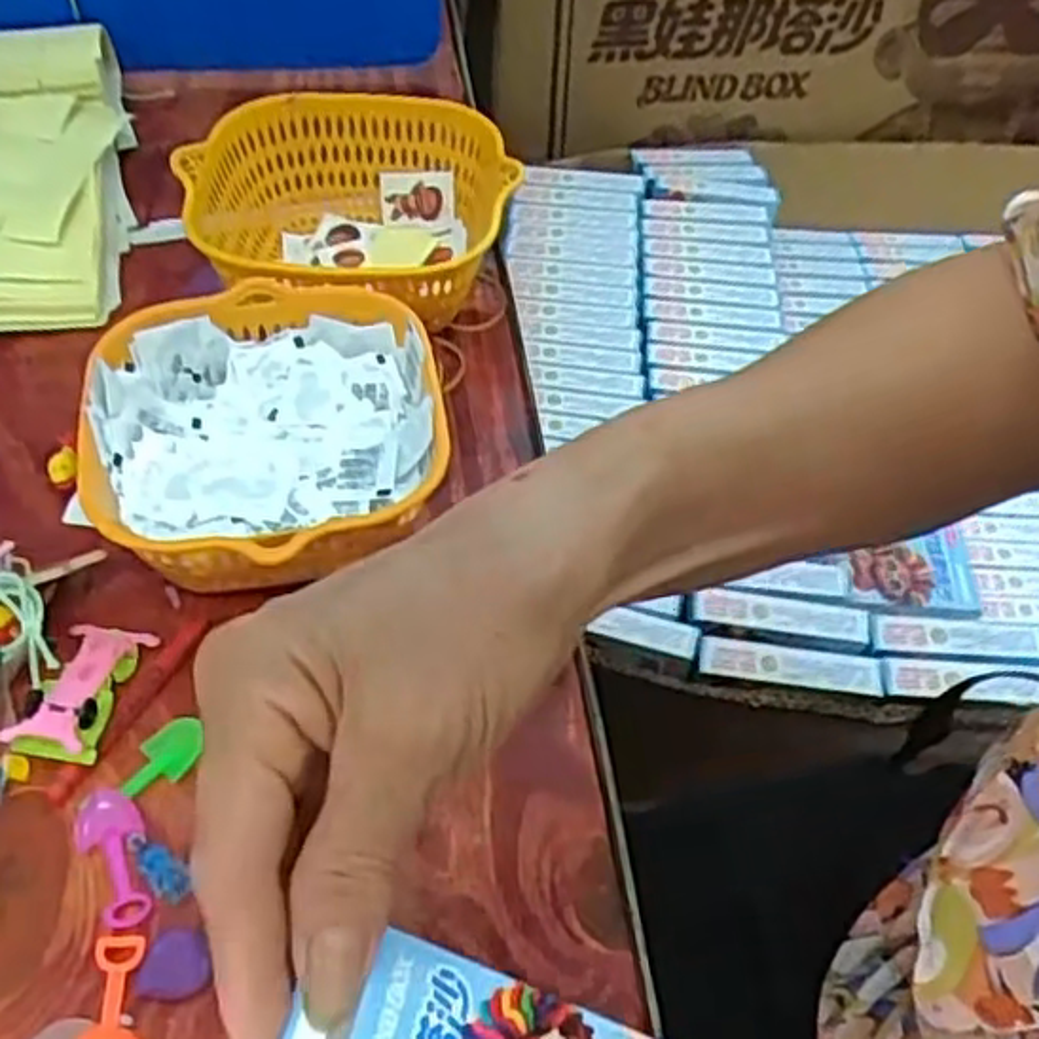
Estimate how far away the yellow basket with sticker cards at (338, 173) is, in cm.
54.7
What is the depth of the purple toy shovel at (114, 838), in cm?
37.0
